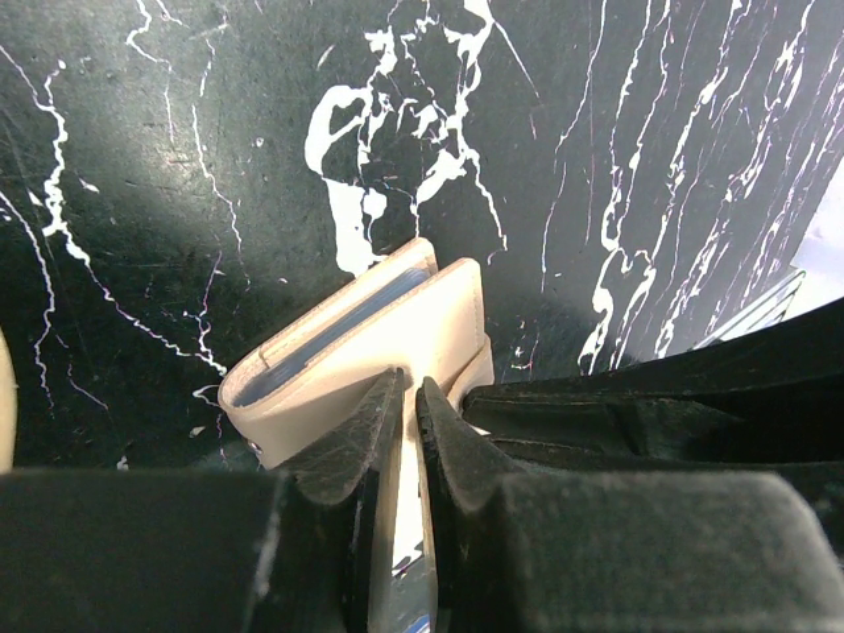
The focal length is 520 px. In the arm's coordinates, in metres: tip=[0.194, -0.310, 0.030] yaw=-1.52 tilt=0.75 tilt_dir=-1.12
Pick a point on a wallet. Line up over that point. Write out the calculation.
Wallet: pixel (409, 315)
Spot straight below the gripper: (404, 384)
Offset right in the image ≈ 0.002 m
Offset up in the image ≈ 0.023 m
Image right, in the arm's axes = (cos(yaw), sin(yaw)) = (cos(-1.52), sin(-1.52)) = (0.051, -0.999)
Image up, in the arm's axes = (-sin(yaw), cos(yaw)) = (0.999, 0.051)
Move = offset right · image right + offset up · image up = 0.002 · (0.051, -0.999) + 0.023 · (0.999, 0.051) = (0.023, -0.001) m
Goal = tip + move = (0.194, -0.310) + (0.023, -0.001) = (0.217, -0.311) m
Distance to move = √(0.023² + (-0.001)²) = 0.023 m
Lined up before the move (within 0.02 m)? 0.023 ≥ 0.02, so no
